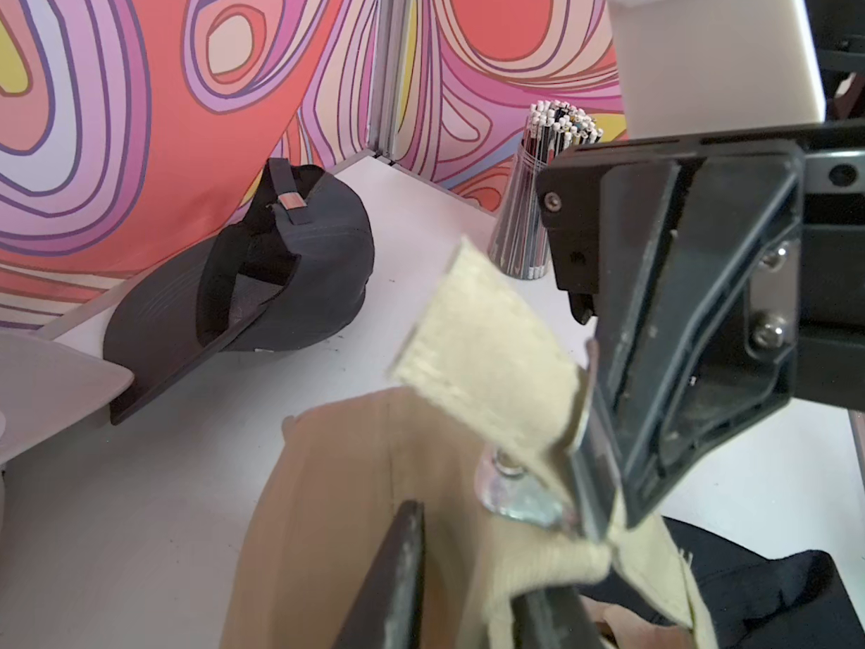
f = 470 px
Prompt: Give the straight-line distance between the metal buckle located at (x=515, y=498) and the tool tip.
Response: The metal buckle located at (x=515, y=498) is 2.7 cm away.

